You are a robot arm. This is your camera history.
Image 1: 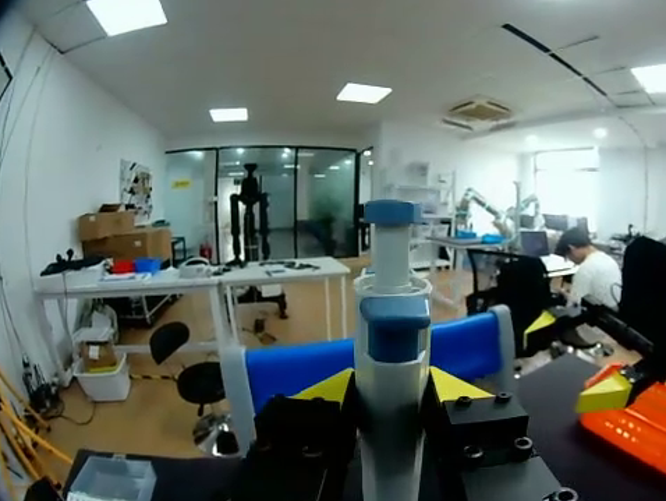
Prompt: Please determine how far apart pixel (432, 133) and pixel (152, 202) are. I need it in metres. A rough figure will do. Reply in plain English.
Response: The Euclidean distance from pixel (432, 133) to pixel (152, 202) measures 5.0m.

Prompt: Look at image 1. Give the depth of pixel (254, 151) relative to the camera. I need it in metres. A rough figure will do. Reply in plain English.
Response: The camera is separated from pixel (254, 151) by 5.5m.

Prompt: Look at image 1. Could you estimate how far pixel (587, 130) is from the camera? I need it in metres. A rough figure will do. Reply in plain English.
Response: Measured from the camera, pixel (587, 130) is 2.9m away.

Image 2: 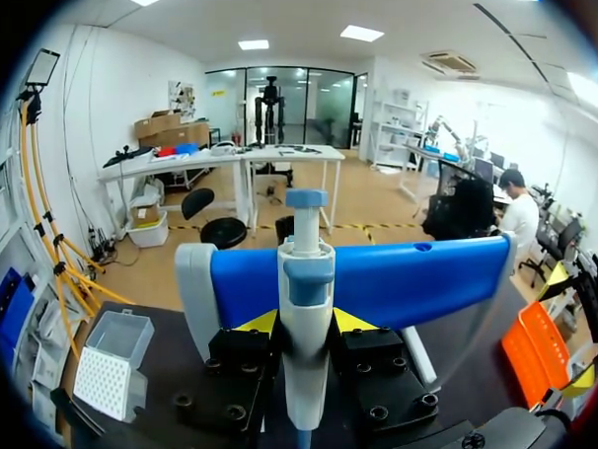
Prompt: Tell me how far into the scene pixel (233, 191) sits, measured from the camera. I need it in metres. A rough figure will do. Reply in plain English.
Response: Pixel (233, 191) lies at roughly 2.7m from the camera.

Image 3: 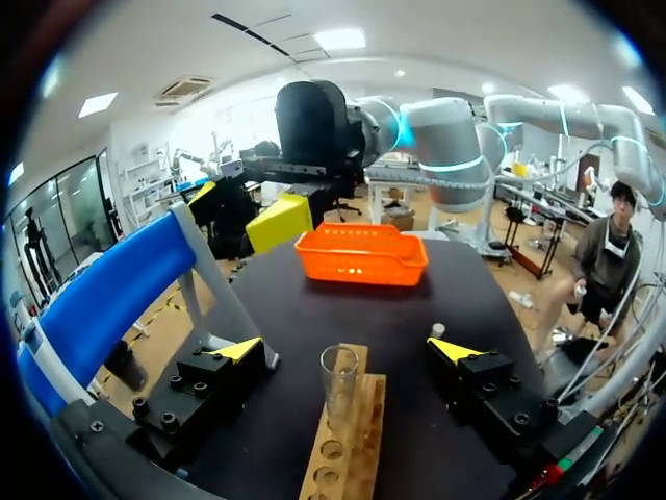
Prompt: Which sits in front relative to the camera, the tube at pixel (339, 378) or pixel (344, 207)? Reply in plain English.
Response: Comparing the tube at pixel (339, 378) with pixel (344, 207), the nearer to the camera is the tube at pixel (339, 378).

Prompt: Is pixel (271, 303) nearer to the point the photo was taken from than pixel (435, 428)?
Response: No.

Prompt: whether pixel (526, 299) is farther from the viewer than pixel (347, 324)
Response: Yes.

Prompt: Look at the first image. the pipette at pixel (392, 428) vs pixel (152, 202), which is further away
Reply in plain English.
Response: Depth comparison of the pipette at pixel (392, 428) and pixel (152, 202): the farther is pixel (152, 202).

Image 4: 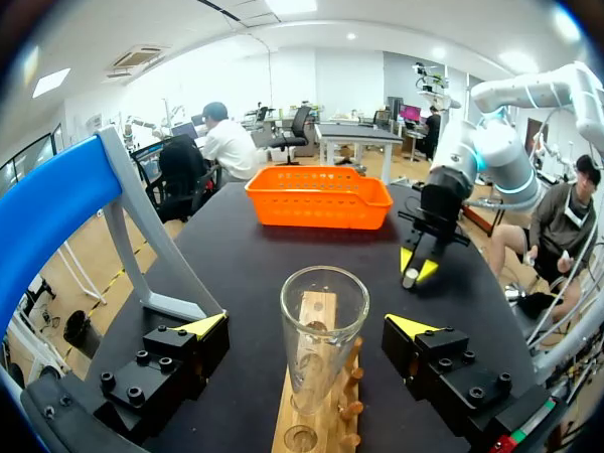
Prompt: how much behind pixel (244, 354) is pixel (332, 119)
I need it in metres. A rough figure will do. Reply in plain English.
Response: Taking pixel (244, 354) as the reference, pixel (332, 119) is farther away by 3.0m.

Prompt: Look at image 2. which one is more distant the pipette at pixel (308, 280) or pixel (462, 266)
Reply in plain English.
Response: Depth comparison of the pipette at pixel (308, 280) and pixel (462, 266): the farther is pixel (462, 266).

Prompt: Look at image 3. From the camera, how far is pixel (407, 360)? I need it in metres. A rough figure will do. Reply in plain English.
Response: The camera is separated from pixel (407, 360) by 0.3m.

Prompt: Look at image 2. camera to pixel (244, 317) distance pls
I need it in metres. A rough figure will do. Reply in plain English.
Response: The estimated depth of pixel (244, 317) from the camera is 0.1m.

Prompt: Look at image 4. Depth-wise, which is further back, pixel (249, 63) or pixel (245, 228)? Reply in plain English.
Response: Between pixel (249, 63) and pixel (245, 228), the one lying at greater depth is pixel (249, 63).

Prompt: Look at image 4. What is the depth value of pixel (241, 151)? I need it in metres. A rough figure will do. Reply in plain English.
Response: The estimated depth of pixel (241, 151) from the camera is 1.6m.

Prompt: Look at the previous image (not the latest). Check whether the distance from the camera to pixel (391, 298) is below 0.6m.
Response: Yes.

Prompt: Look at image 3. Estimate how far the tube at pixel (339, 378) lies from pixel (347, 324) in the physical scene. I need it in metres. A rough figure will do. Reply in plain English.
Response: The Euclidean distance from pixel (347, 324) to the tube at pixel (339, 378) measures 0.3m.

